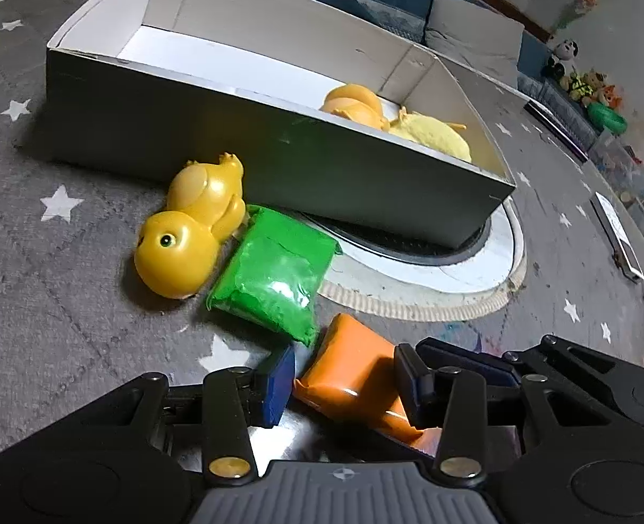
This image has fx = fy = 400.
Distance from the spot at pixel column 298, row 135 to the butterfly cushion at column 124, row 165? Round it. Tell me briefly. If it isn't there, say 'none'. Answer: none
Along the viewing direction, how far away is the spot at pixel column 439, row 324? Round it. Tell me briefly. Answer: Somewhere near 9 inches.
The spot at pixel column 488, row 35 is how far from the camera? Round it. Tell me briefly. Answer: It's about 68 inches away.
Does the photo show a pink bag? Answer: No.
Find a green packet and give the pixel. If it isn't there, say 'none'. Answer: column 277, row 276
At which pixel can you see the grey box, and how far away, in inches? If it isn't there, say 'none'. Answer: column 258, row 151, 8 inches
